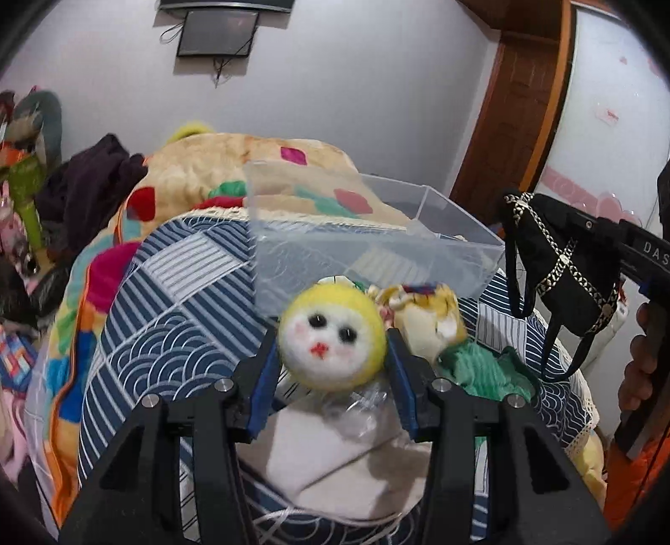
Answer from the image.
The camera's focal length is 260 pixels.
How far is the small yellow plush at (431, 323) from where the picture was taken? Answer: Roughly 0.128 m from the viewpoint.
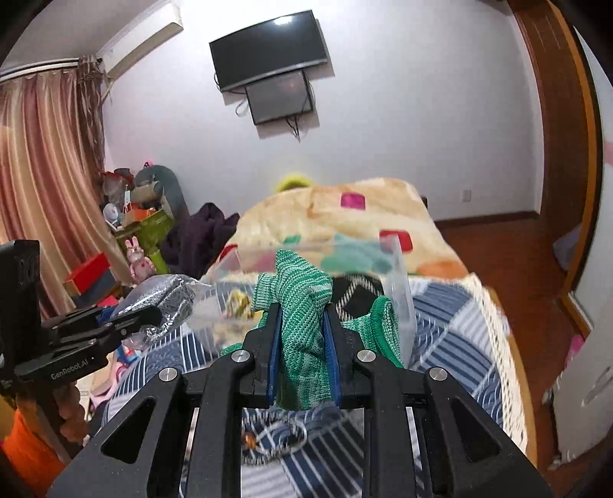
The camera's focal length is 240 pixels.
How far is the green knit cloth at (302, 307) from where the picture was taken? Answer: Roughly 0.104 m from the viewpoint.
